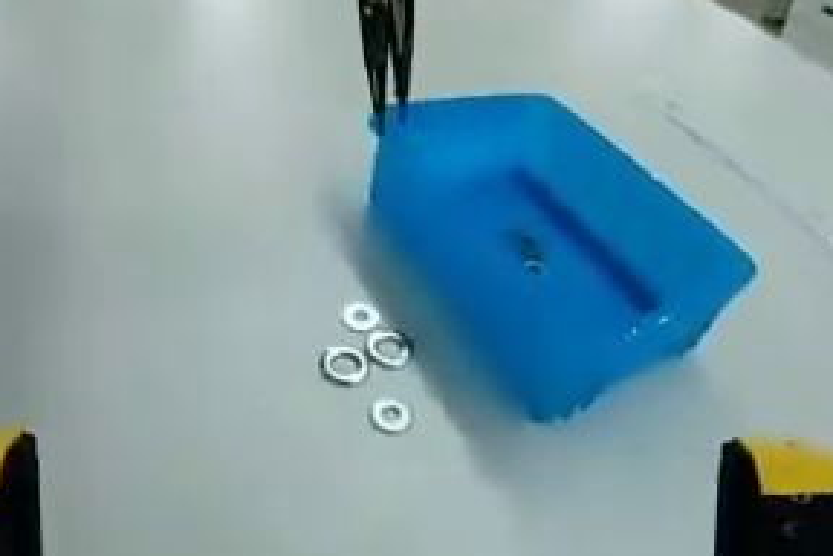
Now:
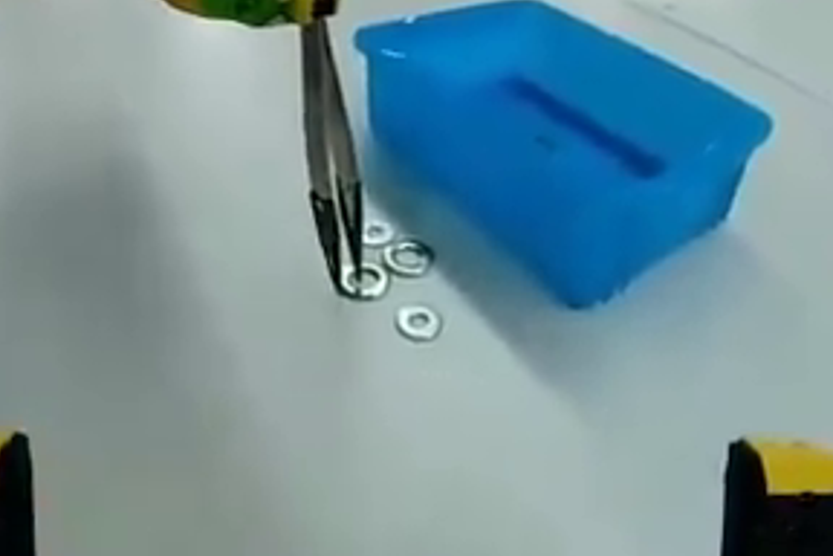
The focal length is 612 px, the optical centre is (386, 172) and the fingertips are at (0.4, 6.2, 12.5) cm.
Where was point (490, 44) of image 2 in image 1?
[496, 135]
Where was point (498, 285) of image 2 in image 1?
[470, 388]
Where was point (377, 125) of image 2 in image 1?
[375, 210]
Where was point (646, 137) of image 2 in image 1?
[634, 255]
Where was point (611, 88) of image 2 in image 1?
[609, 201]
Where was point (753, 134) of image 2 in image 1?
[737, 277]
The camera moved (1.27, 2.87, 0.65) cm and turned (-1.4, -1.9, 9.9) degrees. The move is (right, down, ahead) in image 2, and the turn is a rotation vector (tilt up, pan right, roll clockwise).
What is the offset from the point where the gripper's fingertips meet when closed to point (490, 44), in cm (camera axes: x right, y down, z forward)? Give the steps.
Match in image 1: (496, 135)
Lens distortion: small
Corrected for the turn = (496, 135) rotated by (1.4, 1.9, -9.9) degrees = (508, 99)
Parallax in y = 99 - 44 = 55 px
Pixels from centre = 99 - 172 = -73 px
Depth = (focal length * move down - pixels from centre * move ahead) / parallax = (612 * 2.87 - (-73) * 0.65) / 55 = (1756.44 - (-47.45)) / 55 = 1803.89 / 55 = 32.8 cm
Right of the camera ~ 5.7 cm
Down from the camera ~ -7.0 cm
Offset = (right, down, depth) - fingertips = (5.7, -7.0, 32.8) - (0.4, 6.2, 12.5) = (5.3, -13.2, 20.3) cm
Between the fingers? no
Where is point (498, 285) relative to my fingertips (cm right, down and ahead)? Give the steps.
Match in image 1: (470, 388)
Lens distortion: too large to triangulate
Estimated depth ~ 22.4 cm
Right of the camera = (x - centre x) * depth / focal length = (498 - 386) * 22.4 / 612 = 4.1 cm
Down from the camera = (y - centre y) * depth / focal length = (285 - 172) * 22.4 / 612 = 4.1 cm
Offset = (right, down, depth) - fingertips = (4.1, 4.1, 22.4) - (0.4, 6.2, 12.5) = (3.7, -2.1, 9.9) cm
Between the fingers? no
